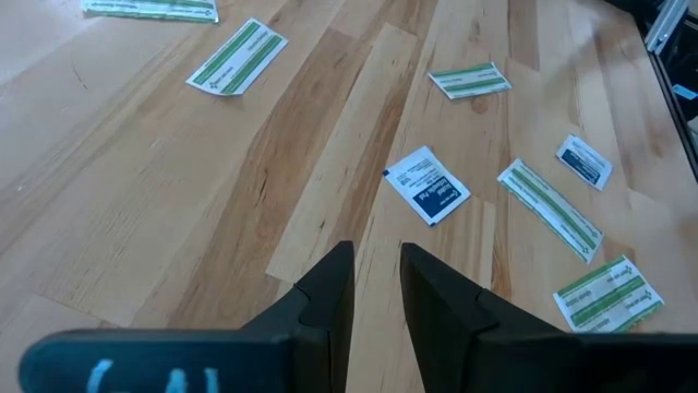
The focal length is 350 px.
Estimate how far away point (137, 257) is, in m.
0.172
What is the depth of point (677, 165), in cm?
36.8
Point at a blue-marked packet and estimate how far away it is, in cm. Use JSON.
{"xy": [425, 183], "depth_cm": 25.2}
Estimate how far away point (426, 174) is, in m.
0.257
